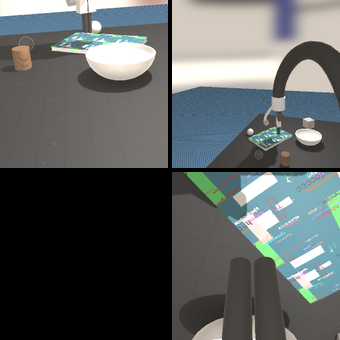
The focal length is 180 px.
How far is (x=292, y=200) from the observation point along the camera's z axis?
105 millimetres

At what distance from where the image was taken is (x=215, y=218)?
4.95 inches

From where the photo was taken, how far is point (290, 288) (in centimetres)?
17.9

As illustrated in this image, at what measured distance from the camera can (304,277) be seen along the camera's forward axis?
15.1 centimetres

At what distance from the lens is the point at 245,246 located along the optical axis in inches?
5.62

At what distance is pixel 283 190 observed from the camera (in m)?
0.101
